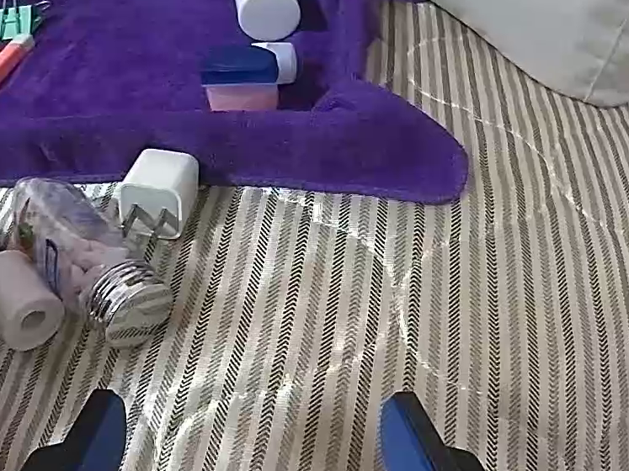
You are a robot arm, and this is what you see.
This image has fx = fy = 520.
Between the white plug near column 156, row 199 and the image centre, which has the smaller pixel x-coordinate, the object or the centre?
Answer: The object.
If the photo were flipped vertically, which side would the white plug near column 156, row 199 be on, right or left?
Answer: Left.
